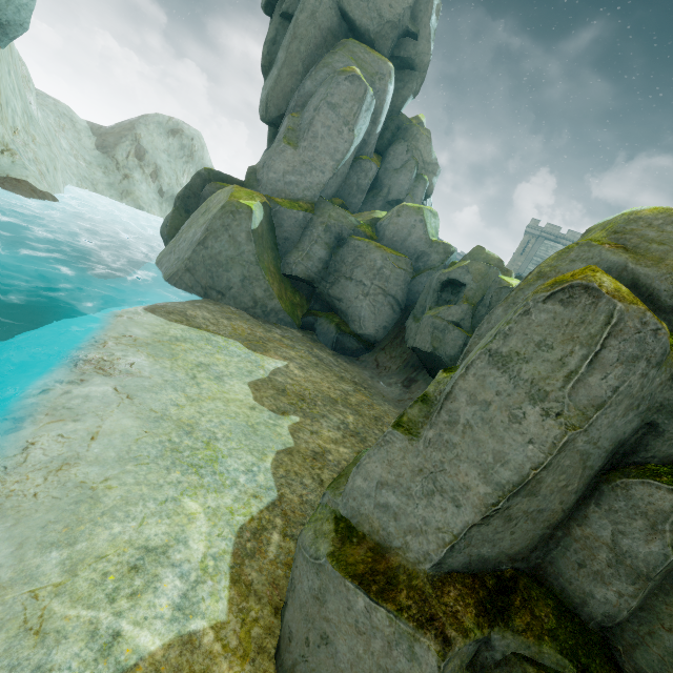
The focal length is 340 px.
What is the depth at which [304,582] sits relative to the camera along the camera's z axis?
11.6 feet

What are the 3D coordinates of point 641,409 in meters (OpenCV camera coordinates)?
(2.51, 0.60, 2.77)

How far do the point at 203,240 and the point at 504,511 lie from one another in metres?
16.6

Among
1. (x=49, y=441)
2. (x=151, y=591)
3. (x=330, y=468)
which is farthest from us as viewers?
(x=330, y=468)

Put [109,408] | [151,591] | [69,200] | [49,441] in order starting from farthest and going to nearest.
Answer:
[69,200] > [109,408] > [49,441] > [151,591]

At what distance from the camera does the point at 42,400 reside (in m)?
6.03

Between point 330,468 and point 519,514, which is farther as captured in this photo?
point 330,468

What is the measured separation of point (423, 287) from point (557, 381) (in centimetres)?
1560

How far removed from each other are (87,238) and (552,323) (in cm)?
3866

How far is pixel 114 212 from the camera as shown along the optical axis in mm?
37625

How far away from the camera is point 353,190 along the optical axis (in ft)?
72.3

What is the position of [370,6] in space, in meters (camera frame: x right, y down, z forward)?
(2.03, -19.55, 19.95)

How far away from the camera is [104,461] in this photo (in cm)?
512

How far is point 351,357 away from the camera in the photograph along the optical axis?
1766 centimetres

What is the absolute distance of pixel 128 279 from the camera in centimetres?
2106

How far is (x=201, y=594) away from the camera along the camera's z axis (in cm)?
386

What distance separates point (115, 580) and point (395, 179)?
81.9ft

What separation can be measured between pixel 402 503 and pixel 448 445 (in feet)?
2.52

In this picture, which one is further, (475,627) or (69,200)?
(69,200)

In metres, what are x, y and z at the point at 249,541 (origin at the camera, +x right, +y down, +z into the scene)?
(-1.25, 2.95, 4.86)

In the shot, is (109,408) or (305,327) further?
(305,327)

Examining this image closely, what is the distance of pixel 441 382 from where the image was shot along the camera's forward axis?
3773 millimetres

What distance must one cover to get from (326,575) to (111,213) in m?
45.2
